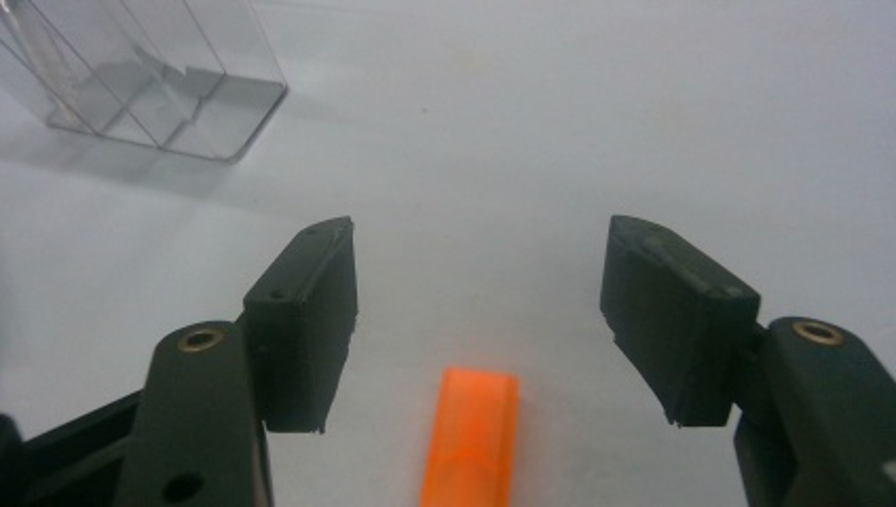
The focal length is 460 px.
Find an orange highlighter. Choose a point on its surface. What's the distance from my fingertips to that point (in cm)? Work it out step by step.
Where the fingertips would meet: at (483, 288), depth ~ 11.2 cm
Orange highlighter: at (472, 446), depth ~ 13.1 cm
Ahead = object depth - fingertip depth = 13.1 - 11.2 = 1.9 cm
Right of the fingertips ~ -0.2 cm
Down from the fingertips ~ 4.7 cm
Total distance = sqrt(ahead**2 + right**2 + down**2) = sqrt(1.9**2 + (-0.2)**2 + 4.7**2) = 5.1 cm
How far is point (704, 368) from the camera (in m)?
0.076
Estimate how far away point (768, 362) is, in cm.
6.9
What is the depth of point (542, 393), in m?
0.153
